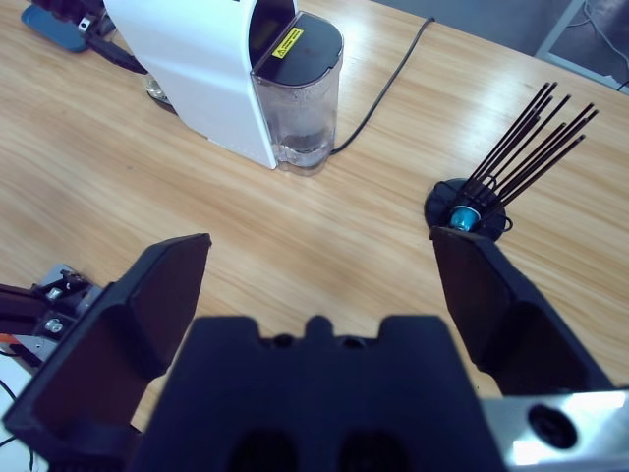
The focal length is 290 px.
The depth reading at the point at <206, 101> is fifteen inches.
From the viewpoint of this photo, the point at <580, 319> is fifteen inches away.
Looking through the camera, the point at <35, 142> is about nineteen inches away.
